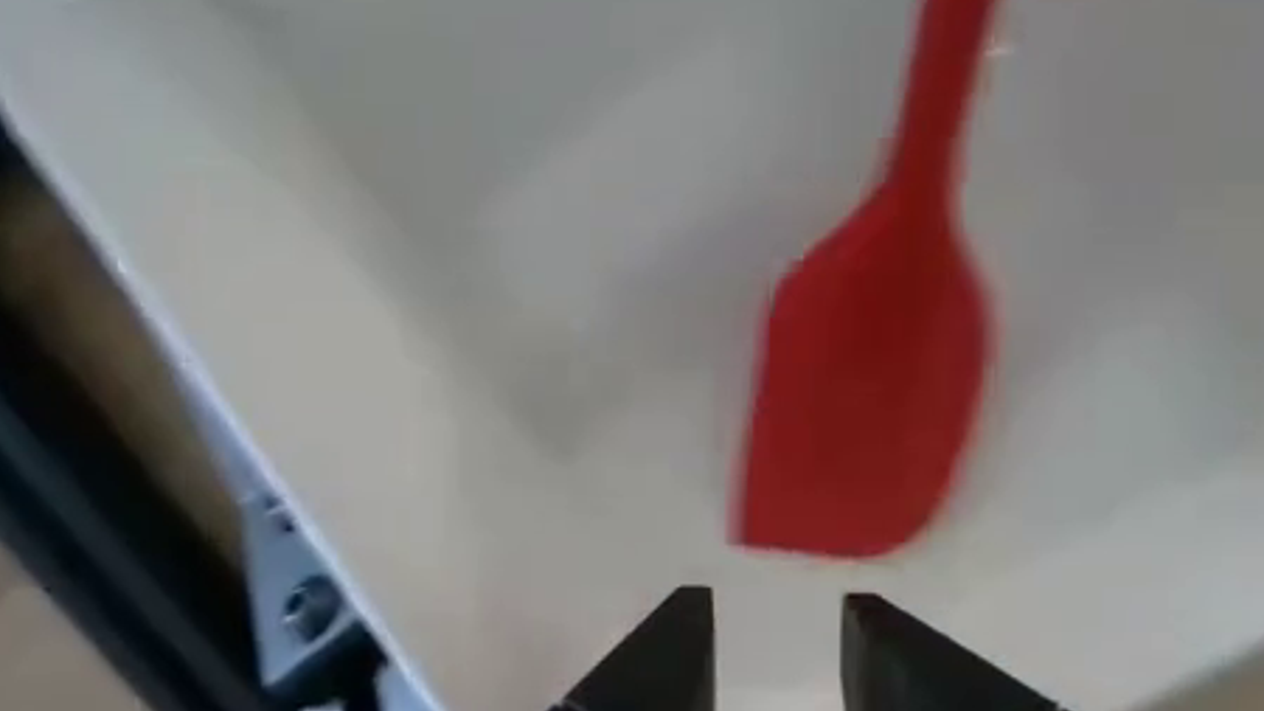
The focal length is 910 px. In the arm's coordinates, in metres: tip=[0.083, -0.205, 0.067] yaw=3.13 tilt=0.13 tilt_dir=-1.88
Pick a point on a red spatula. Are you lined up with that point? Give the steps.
Red spatula: at (872, 380)
Going straight down, the gripper lands at: (727, 493)
Error right in the image ≈ 0.027 m
Error up in the image ≈ 0.021 m
Image right, in the arm's axes = (cos(yaw), sin(yaw)) = (cos(3.13), sin(3.13)) = (-1.000, 0.012)
Image up, in the arm's axes = (-sin(yaw), cos(yaw)) = (-0.012, -1.000)
Move = error right · image right + error up · image up = 0.027 · (-1.000, 0.012) + 0.021 · (-0.012, -1.000) = (-0.027, -0.021) m
Target = tip + move = (0.083, -0.205) + (-0.027, -0.021) = (0.056, -0.226) m
Length of the move = √((-0.027)² + (-0.021)²) = 0.034 m
Lined up (within 0.02 m)? 0.034 ≥ 0.02, so no
